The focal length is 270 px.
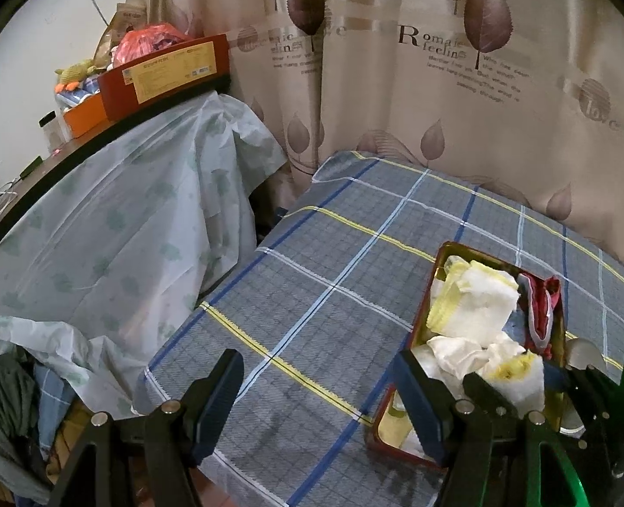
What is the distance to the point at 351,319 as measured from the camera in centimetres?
27.7

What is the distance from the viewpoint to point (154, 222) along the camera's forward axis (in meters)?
0.594

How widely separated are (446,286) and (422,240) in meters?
0.157

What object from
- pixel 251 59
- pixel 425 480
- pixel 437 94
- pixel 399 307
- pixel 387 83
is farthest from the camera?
pixel 251 59

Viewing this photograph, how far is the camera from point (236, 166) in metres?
0.724

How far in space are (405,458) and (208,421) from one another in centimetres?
16.3

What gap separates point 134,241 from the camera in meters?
0.564

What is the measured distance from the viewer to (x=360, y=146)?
1.835 ft

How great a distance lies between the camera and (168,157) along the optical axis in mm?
564

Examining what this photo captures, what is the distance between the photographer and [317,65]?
413 mm

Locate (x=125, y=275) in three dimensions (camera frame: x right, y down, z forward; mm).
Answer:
(-479, 45, 565)

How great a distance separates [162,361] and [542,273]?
1.749ft

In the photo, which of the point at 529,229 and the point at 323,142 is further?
the point at 323,142

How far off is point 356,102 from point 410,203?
232mm

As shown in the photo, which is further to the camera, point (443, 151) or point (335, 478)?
point (443, 151)

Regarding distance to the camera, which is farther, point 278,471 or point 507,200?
point 507,200

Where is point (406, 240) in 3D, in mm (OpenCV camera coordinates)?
(133, -21, 359)

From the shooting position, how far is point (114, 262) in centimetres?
53.1

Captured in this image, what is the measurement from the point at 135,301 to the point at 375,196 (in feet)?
2.108

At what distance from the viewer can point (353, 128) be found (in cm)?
51.4

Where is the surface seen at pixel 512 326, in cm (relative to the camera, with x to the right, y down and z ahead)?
(20.9, 7.0, 21.2)

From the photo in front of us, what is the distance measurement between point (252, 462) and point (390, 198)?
0.416 meters

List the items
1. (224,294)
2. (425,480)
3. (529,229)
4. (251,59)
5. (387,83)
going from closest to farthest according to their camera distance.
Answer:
(425,480) → (224,294) → (529,229) → (387,83) → (251,59)
